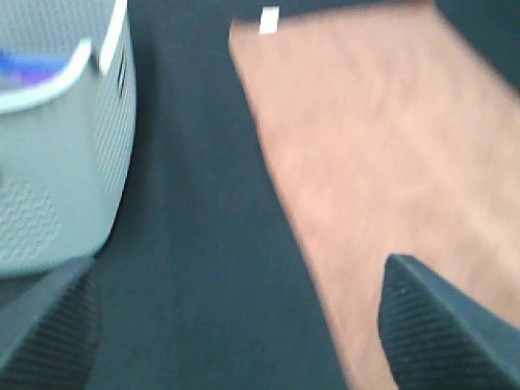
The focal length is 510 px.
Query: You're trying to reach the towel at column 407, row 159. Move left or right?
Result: Right
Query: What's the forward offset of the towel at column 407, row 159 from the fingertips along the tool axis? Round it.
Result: 39 centimetres
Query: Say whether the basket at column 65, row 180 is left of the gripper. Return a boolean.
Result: True
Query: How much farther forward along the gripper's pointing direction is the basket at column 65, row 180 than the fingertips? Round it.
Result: 25 centimetres
